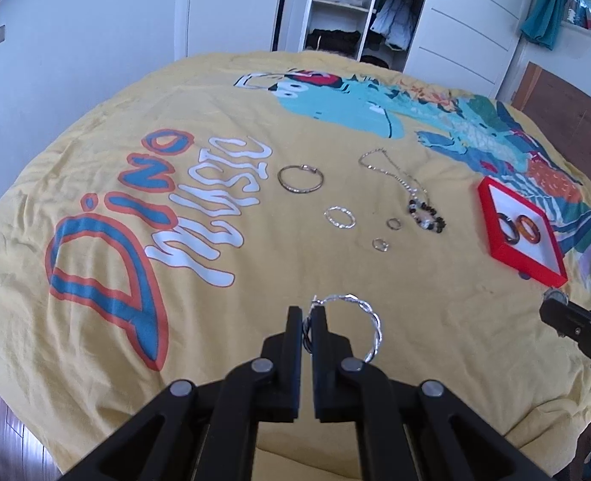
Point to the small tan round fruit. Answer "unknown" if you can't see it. unknown
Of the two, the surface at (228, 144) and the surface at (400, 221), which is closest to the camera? the surface at (400, 221)
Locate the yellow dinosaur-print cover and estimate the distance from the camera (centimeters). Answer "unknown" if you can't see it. (225, 298), 23.8 cm
